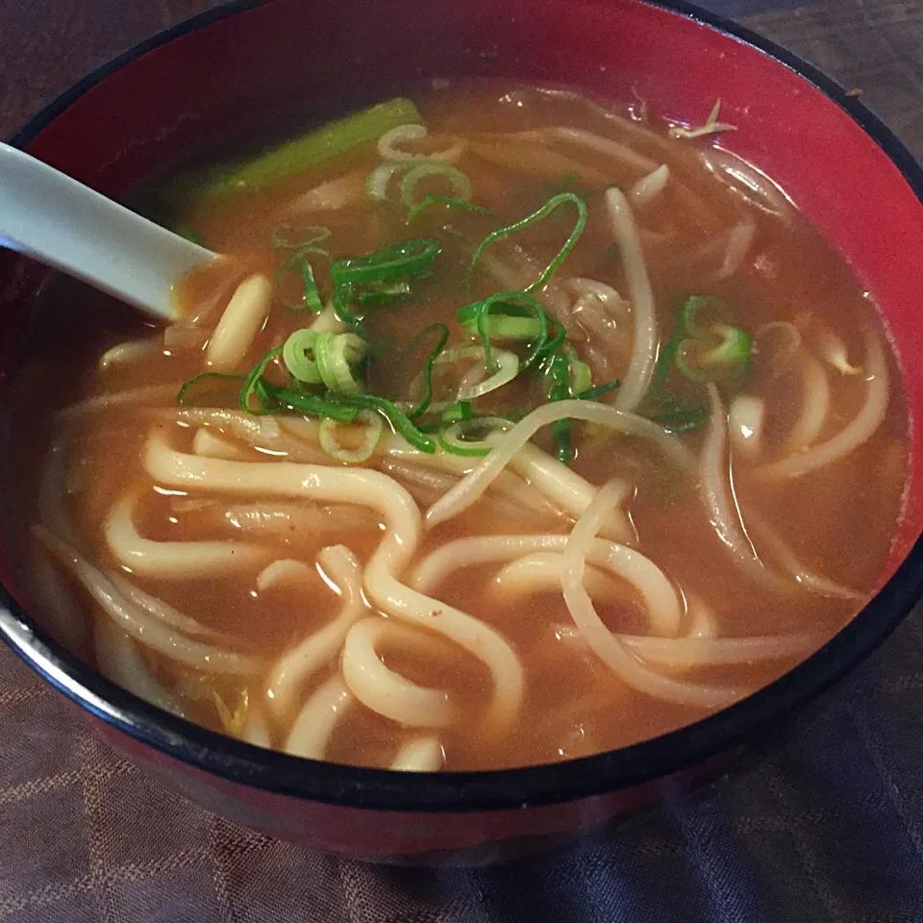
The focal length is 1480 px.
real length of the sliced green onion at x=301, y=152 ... 5.1 cm
